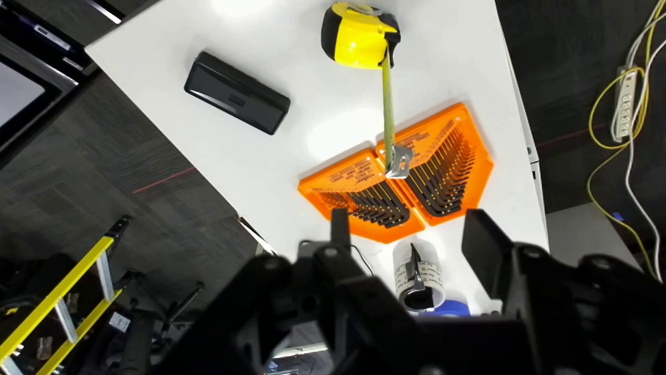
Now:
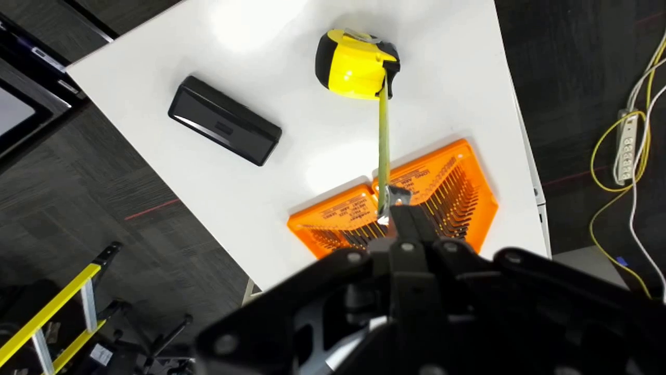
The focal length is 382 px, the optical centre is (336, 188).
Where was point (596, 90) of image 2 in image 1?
[595, 47]
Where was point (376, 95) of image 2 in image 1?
[379, 64]
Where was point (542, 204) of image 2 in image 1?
[535, 162]
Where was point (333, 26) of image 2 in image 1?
[337, 1]
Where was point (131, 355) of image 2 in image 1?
[148, 321]
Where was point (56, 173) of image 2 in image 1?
[63, 150]
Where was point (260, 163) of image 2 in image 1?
[271, 132]
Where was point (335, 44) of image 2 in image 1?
[339, 18]
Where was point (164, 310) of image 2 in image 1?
[176, 278]
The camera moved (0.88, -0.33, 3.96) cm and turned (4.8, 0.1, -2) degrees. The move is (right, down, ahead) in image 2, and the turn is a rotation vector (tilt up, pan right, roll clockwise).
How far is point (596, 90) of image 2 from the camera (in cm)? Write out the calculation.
Same point in image 1: (595, 47)
Lens distortion: small
With the camera's turn undone = (595, 47) rotated by (-4.8, -0.1, 2) degrees = (591, 91)
Parallax in x = 591 - 596 = -5 px, too small to triangulate
Depth by eye ≈ 145.2 cm
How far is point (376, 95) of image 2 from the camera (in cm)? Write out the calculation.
Same point in image 1: (379, 64)
Lens distortion: small
With the camera's turn undone = (379, 64) rotated by (-4.8, -0.1, 2) degrees = (381, 100)
Parallax in x = 381 - 376 = 5 px, too small to triangulate
Depth by eye ≈ 35.3 cm
